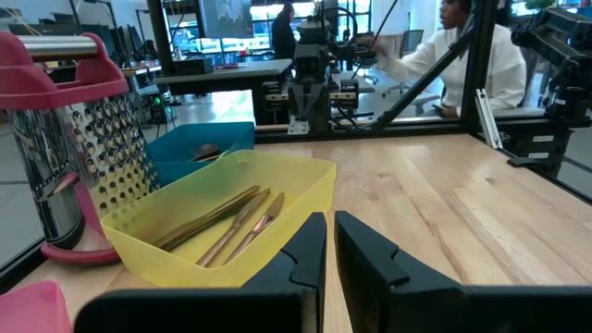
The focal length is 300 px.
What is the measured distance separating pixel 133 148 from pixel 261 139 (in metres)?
0.403

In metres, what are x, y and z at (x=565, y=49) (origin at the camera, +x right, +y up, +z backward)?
(0.656, 0.295, -0.728)

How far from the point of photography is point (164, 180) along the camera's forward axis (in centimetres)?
53.0

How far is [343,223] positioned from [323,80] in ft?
1.653

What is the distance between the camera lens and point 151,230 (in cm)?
39.2

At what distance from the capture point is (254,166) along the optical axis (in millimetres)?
520

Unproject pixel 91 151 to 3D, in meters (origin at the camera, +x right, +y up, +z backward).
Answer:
(-0.230, 0.020, -0.329)

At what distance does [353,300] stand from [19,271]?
17.57 inches

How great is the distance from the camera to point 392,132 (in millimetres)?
747

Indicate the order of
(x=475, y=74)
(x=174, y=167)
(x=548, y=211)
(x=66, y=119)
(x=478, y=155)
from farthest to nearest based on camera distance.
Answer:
(x=475, y=74), (x=478, y=155), (x=174, y=167), (x=548, y=211), (x=66, y=119)

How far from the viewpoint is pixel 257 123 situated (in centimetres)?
111.6

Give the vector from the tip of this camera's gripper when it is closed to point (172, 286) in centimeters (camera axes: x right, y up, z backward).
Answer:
(-13.8, -10.0, -19.4)

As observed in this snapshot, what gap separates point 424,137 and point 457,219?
0.370 meters

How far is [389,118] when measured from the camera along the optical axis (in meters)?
0.755

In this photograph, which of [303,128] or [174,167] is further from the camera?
[303,128]

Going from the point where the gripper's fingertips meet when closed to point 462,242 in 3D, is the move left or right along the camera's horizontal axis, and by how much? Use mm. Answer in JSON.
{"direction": "right", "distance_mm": 187}

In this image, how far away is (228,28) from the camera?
112.9cm

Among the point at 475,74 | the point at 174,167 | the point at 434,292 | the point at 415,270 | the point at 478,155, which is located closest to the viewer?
the point at 434,292

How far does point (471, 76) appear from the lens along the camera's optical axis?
676 millimetres

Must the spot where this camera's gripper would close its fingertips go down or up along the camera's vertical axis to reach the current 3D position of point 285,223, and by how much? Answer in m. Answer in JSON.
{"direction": "down", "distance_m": 0.040}

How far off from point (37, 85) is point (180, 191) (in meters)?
0.198

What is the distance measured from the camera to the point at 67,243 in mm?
362

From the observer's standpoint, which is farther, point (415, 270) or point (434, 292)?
point (415, 270)

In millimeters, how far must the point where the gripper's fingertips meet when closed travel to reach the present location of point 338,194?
384

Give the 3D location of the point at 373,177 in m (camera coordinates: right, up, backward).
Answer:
(0.134, -0.014, -0.539)

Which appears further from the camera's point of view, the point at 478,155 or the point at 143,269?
the point at 478,155

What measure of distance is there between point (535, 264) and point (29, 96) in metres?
0.545
